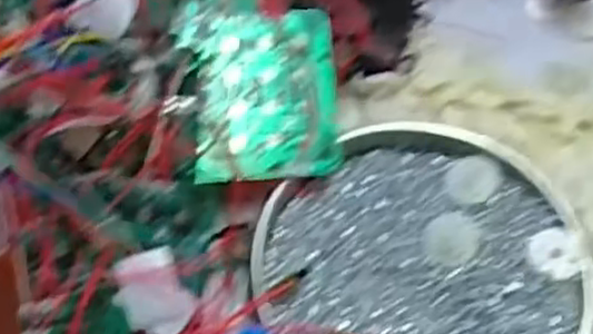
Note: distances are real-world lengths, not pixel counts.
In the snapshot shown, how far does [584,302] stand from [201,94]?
0.590 ft

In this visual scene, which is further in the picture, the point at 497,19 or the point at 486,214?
the point at 497,19

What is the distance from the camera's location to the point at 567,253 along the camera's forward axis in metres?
0.343

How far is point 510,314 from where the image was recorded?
0.339 m

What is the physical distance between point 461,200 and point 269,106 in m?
0.096

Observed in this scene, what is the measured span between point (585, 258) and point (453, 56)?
0.133 meters

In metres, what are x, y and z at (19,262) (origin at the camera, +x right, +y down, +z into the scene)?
(-0.096, 0.033, 0.282)

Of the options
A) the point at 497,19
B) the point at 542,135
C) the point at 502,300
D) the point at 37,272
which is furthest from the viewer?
the point at 497,19

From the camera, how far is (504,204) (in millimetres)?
362

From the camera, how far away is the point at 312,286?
13.75 inches

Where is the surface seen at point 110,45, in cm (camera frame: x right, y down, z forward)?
(-7.0, -4.6, 30.7)

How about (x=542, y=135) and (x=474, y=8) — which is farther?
(x=474, y=8)

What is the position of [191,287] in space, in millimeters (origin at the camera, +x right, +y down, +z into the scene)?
(-42, 49, 328)

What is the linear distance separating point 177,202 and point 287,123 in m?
0.065

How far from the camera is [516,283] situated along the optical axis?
347mm

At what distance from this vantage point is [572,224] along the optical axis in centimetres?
34.9

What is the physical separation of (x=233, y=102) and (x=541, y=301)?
15.4cm

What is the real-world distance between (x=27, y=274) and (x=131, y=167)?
0.197 feet

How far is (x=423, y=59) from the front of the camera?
1.365 ft

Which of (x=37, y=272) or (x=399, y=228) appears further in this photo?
(x=399, y=228)

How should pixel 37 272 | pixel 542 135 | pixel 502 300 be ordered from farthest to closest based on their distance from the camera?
1. pixel 542 135
2. pixel 502 300
3. pixel 37 272

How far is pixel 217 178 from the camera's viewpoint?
1.131 ft

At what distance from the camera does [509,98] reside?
0.404m
